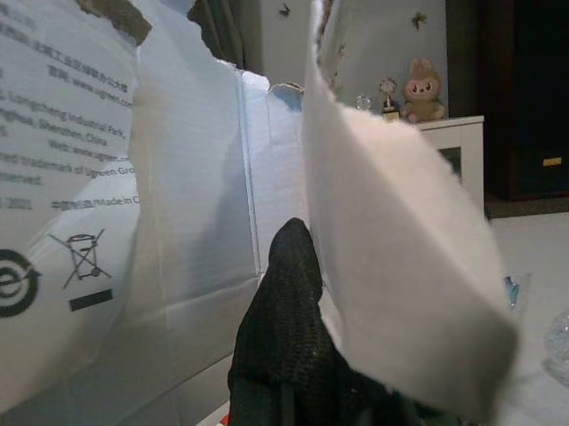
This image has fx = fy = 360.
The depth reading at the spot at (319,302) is 66 mm.
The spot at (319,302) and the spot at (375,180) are 24 mm apart.
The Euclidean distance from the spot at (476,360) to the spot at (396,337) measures 13 mm.
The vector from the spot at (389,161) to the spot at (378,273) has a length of 20 mm.
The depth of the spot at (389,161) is 64 mm.
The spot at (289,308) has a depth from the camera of 62 mm.
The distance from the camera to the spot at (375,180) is 63 mm.
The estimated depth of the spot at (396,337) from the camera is 60 mm.
